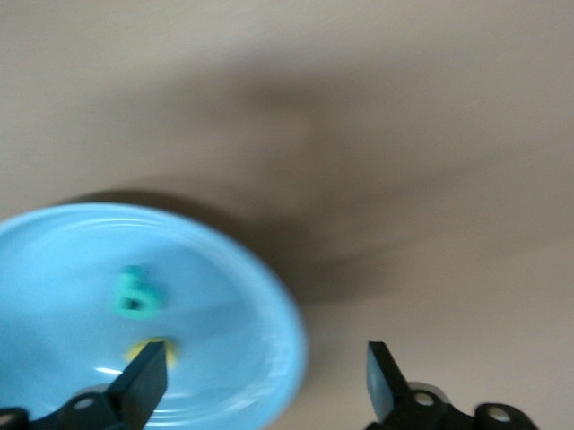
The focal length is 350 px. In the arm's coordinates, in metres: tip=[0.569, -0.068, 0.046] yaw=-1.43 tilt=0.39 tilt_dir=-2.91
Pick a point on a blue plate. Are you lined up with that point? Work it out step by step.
Blue plate: pixel (260, 296)
Spot straight below the gripper: (268, 300)
Gap right in the image: about -0.004 m
Gap up in the image: about 0.000 m
Image right, in the arm's axes = (cos(yaw), sin(yaw)) = (cos(-1.43), sin(-1.43)) = (0.140, -0.990)
Image up, in the arm's axes = (-sin(yaw), cos(yaw)) = (0.990, 0.140)
Move = gap right * image right + gap up * image up = -0.004 * (0.140, -0.990) + 0.000 * (0.990, 0.140) = (-0.001, 0.004) m
New position = tip + move = (0.569, -0.068) + (-0.001, 0.004) = (0.568, -0.064) m
Distance to move = sqrt((-0.001)^2 + 0.004^2) = 0.004 m
Lined up (within 0.02 m)? 0.004 < 0.02, so yes
